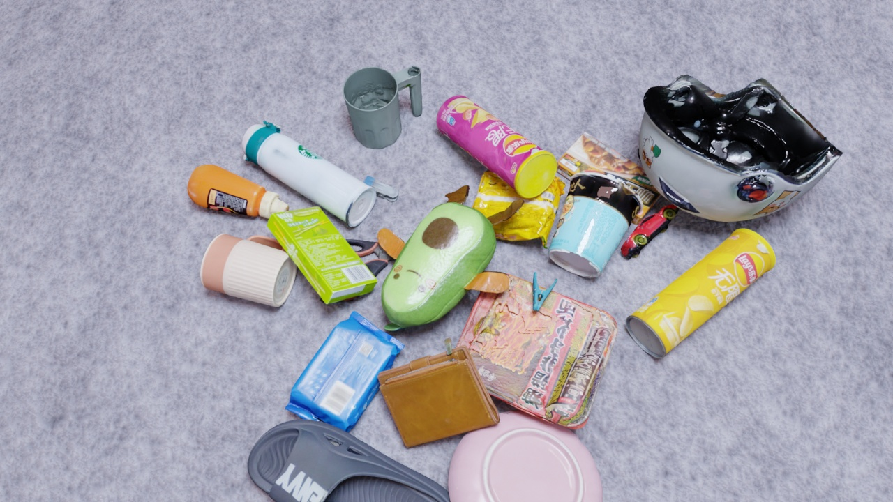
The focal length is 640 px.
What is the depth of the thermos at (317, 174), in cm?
97.5
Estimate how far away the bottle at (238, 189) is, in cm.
96.7
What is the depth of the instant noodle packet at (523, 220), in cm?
93.9
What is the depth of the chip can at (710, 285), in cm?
87.0
